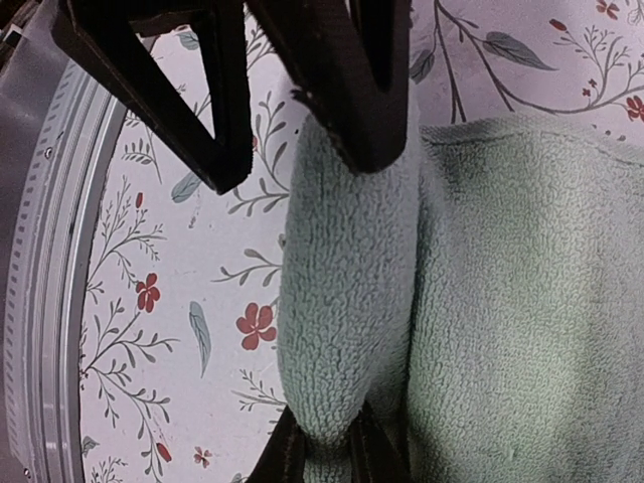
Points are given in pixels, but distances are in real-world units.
What distance separates the point at <459, 374> from the point at <400, 234>?
That's roughly 0.047 m.

distance from camera to the point at <360, 330>?
Close to 0.074 m.

How far would I have to move to get from the point at <300, 401> to the point at <550, 255> in a straight line?
Straight line: 0.081 m.

Tell me the distance from the camera to the point at <206, 330>.
Depth: 0.134 m.

Find the real distance, not the image one, between the point at <206, 330> and the point at <338, 391>.
I get 0.080 m.

Tell me the distance from the camera to the point at <400, 234>.
The depth is 0.080 m.

